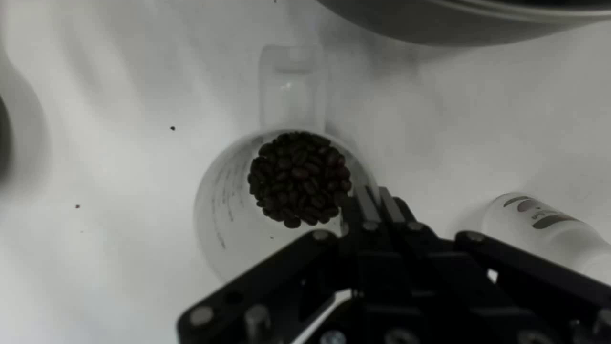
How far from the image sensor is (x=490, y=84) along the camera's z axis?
0.701 ft

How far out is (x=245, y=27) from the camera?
0.217m

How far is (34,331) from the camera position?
27.1 cm

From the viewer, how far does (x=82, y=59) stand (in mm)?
227

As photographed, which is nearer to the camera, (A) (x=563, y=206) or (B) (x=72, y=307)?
(A) (x=563, y=206)

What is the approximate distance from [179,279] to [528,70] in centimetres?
26.8

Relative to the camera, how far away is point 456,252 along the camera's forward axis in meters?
0.108

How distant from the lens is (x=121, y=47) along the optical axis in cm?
22.4

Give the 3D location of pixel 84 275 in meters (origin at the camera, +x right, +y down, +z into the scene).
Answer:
(-0.163, 0.076, 0.258)

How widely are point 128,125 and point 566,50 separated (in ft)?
0.909

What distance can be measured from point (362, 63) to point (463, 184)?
3.98 inches

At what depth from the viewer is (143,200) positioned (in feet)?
0.800

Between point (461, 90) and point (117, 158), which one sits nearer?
point (461, 90)

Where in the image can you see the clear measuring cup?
(234,201)

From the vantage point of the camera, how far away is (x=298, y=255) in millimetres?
111

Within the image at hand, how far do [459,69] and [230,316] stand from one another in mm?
195

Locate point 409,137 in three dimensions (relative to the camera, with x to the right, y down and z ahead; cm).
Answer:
(6.6, -2.2, 22.3)

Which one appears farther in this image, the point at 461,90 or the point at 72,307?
the point at 72,307
